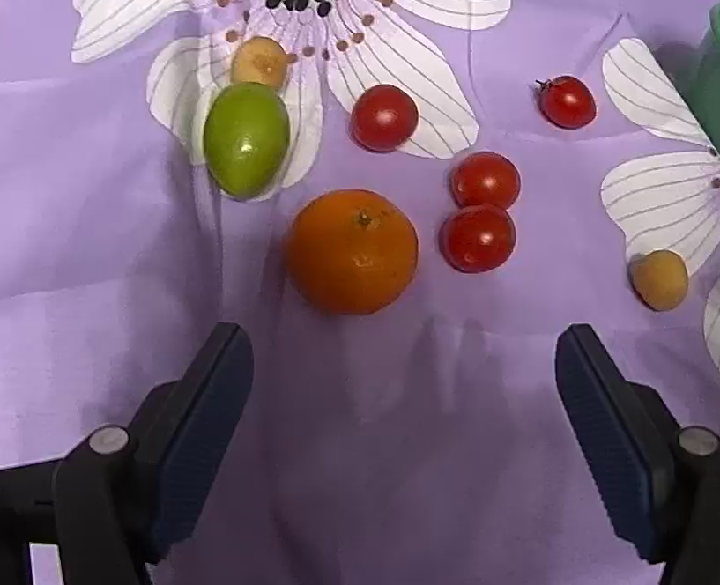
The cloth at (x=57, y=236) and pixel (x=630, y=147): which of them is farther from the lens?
Pixel (x=630, y=147) is deeper.
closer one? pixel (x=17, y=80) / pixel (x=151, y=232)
That would be pixel (x=151, y=232).
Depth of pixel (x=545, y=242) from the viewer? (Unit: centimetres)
22.9 cm, roughly.
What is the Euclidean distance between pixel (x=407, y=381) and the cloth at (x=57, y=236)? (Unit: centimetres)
About 12.6 cm apart.
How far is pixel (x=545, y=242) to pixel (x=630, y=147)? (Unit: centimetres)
That's roughly 9.2 cm.
